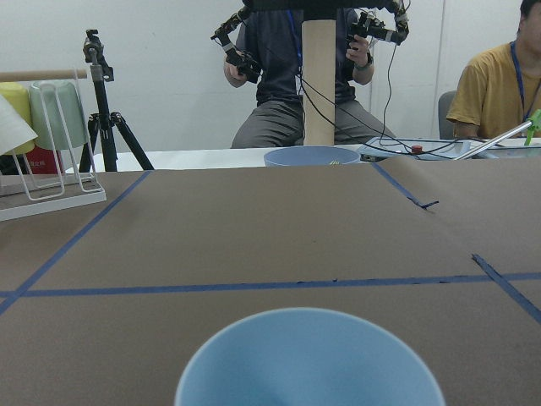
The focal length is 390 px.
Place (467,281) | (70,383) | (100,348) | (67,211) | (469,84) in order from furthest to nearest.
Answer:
(469,84) → (67,211) → (467,281) → (100,348) → (70,383)

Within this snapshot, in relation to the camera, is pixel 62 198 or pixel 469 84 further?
pixel 469 84

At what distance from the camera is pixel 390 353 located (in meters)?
0.137

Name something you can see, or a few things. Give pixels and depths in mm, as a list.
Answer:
- light blue cup [309, 364]: 154 mm

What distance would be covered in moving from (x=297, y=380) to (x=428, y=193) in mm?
447

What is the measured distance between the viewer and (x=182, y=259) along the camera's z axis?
38.0cm

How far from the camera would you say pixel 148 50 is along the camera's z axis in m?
2.316

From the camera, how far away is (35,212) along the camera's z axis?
0.507 m

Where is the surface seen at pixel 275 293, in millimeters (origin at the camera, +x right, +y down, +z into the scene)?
(3, 71, 319)

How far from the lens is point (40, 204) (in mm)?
510

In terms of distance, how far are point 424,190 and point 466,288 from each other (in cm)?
25.6

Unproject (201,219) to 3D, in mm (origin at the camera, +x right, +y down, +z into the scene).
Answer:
(-84, 17, 476)

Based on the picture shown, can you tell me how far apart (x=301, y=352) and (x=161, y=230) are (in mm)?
324

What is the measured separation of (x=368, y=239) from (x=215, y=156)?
909 mm

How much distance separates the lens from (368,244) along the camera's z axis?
0.400 meters

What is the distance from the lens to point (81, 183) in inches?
22.45

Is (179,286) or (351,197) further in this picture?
(351,197)

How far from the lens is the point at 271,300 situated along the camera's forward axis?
309 millimetres
